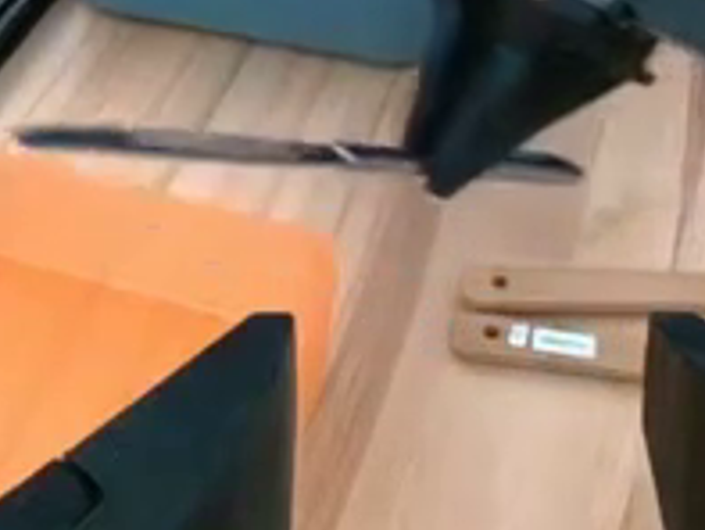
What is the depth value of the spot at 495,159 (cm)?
38.6 cm
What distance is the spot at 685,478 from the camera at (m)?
0.096 m
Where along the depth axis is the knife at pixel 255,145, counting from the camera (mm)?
621 mm
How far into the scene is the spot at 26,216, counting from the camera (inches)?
21.5 in
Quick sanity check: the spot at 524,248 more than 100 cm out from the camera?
No
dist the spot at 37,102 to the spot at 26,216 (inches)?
4.8 in
